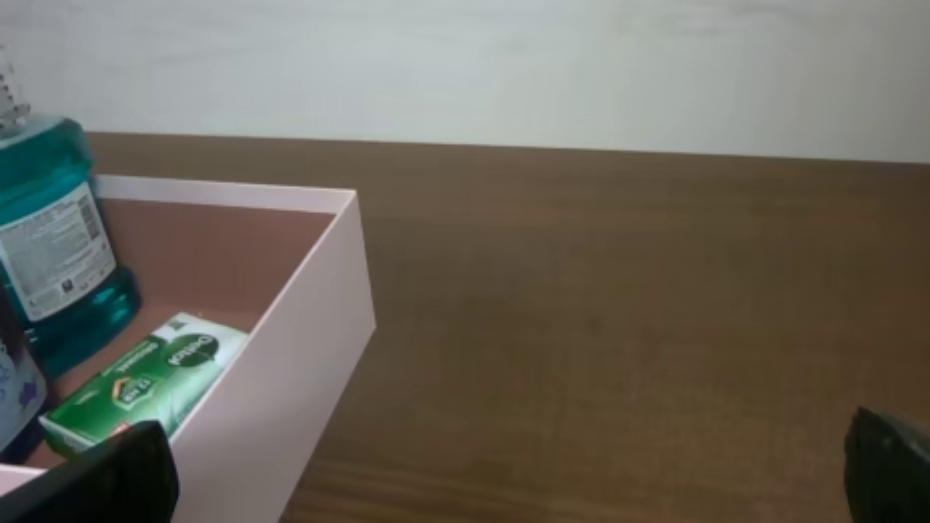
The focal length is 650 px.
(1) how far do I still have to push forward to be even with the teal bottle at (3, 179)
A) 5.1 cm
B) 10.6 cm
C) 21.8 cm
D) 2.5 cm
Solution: C) 21.8 cm
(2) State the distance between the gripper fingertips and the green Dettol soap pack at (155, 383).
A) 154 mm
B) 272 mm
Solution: B) 272 mm
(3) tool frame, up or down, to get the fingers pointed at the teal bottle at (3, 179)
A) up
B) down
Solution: B) down
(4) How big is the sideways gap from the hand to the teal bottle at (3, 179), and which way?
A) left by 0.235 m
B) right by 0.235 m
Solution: A) left by 0.235 m
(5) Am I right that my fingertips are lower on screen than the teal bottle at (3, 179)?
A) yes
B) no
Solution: A) yes
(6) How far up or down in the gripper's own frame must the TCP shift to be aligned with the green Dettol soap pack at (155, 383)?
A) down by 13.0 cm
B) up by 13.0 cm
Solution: A) down by 13.0 cm
